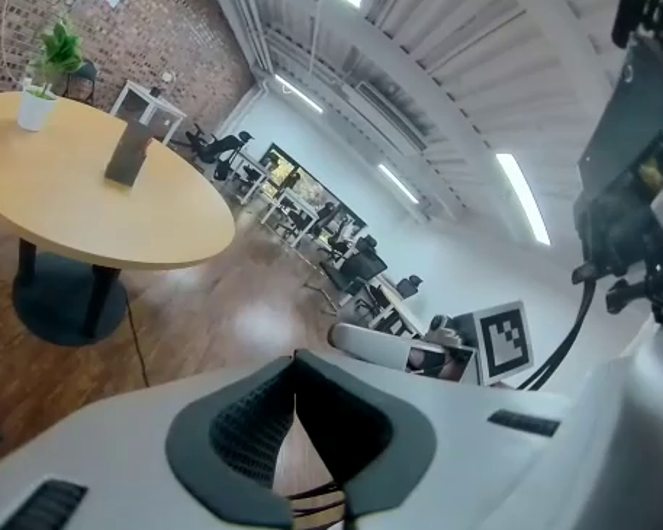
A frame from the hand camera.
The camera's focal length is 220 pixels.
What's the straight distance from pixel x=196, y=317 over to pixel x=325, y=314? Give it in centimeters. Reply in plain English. The Euclidean distance from pixel x=196, y=317 to pixel x=325, y=314 measures 175 cm.
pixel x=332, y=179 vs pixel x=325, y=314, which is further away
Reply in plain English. Between pixel x=332, y=179 and pixel x=325, y=314, the greater distance from the camera belongs to pixel x=332, y=179.
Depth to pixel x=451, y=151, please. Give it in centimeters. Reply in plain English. The scene depth at pixel x=451, y=151 is 291 cm.
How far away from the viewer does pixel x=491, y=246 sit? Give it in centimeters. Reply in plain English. The camera is separated from pixel x=491, y=246 by 344 cm.
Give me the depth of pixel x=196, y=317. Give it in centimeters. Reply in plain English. Along the camera's viewing axis, pixel x=196, y=317 is 116 cm out.
